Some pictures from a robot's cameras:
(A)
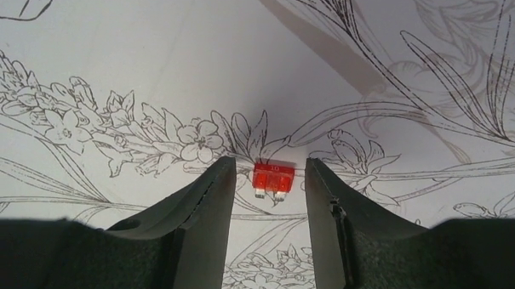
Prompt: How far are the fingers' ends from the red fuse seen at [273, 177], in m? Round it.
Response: Straight-line range from the fingertips to the red fuse seen at [273, 177]: 0.01 meters.

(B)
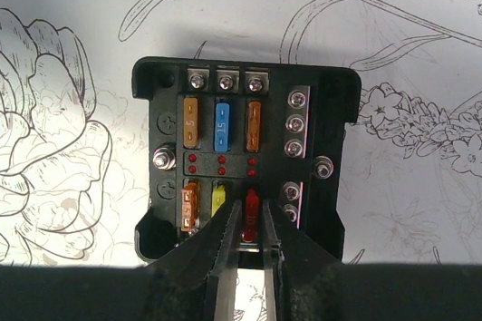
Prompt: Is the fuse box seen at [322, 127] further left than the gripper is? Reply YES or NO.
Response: NO

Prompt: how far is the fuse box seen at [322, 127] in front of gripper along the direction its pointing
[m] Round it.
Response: The approach-axis offset between the TCP and the fuse box seen at [322, 127] is 0.03 meters.

